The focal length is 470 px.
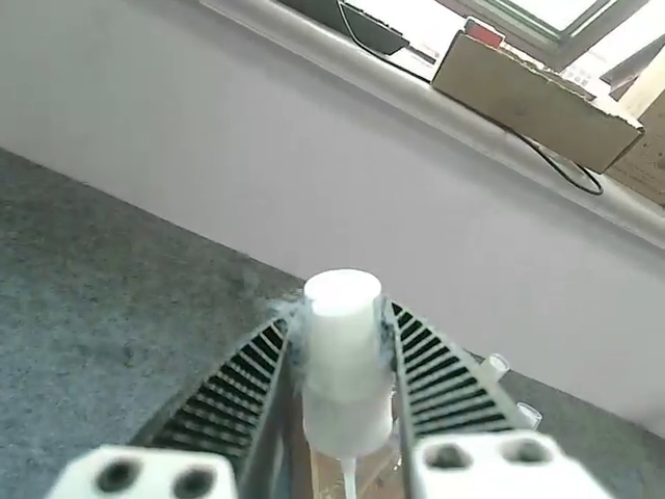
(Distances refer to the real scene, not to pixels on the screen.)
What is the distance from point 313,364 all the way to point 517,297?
1.709 ft

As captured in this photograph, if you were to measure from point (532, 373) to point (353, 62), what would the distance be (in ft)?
1.557

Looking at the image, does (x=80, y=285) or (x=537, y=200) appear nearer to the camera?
(x=80, y=285)

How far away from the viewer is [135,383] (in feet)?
1.206

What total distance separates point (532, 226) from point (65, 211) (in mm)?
501

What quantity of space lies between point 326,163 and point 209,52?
15.7 centimetres

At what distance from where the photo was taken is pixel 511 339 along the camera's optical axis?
61.3 cm

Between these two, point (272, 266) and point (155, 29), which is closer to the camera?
point (155, 29)

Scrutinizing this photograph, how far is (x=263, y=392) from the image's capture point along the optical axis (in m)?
0.099

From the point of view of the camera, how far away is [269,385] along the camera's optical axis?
0.101 m

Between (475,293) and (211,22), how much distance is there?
0.418m

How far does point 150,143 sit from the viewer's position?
1.643 ft

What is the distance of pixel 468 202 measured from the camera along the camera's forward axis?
52.1 centimetres

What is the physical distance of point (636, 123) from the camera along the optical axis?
390 millimetres

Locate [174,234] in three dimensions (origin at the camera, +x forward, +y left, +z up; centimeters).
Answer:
(52.9, 17.8, 1.7)

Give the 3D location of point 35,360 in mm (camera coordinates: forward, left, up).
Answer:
(346, 218, -81)

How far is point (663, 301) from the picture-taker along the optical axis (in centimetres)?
57.7

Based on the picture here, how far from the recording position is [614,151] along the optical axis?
0.404 metres

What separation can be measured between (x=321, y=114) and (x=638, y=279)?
0.423 m

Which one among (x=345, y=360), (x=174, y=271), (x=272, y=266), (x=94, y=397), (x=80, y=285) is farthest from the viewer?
(x=272, y=266)

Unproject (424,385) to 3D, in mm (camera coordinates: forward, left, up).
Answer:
(95, -19, -27)

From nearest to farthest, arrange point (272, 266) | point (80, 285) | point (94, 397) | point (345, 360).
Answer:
1. point (345, 360)
2. point (94, 397)
3. point (80, 285)
4. point (272, 266)

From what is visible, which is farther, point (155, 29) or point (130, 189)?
point (130, 189)
